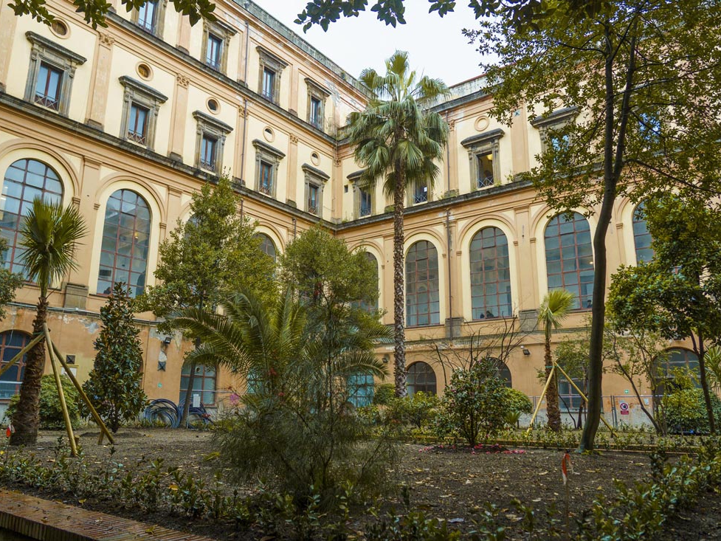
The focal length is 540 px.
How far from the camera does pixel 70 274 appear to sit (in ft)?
59.4

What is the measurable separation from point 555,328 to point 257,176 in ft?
49.3

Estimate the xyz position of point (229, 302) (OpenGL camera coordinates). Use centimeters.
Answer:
(-298, -74, -1223)

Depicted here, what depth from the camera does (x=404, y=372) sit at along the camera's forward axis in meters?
17.3

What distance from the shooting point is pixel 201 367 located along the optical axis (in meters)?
21.2

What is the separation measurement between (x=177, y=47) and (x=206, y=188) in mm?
9323

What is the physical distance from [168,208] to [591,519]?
20576 millimetres

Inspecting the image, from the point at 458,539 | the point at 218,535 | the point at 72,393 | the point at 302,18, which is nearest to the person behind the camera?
the point at 458,539

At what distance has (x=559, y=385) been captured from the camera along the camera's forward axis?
21.1 metres

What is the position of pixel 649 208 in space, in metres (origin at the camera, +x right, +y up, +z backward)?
(4.86, 1.04, -9.18)

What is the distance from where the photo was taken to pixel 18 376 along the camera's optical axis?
54.9ft

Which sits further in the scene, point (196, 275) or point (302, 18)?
point (196, 275)

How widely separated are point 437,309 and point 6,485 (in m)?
21.2

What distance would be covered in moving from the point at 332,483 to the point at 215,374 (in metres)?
18.6

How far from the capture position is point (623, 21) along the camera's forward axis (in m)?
7.67

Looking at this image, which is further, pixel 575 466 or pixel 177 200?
pixel 177 200

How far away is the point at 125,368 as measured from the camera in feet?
39.8

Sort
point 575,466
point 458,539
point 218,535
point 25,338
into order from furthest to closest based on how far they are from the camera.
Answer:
point 25,338, point 575,466, point 218,535, point 458,539

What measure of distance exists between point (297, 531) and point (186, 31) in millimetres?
25011

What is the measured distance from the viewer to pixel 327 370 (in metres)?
4.29

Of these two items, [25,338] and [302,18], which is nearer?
[302,18]

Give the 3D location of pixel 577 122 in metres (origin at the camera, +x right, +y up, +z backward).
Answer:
(8.58, 5.85, -21.55)

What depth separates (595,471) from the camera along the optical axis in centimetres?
675
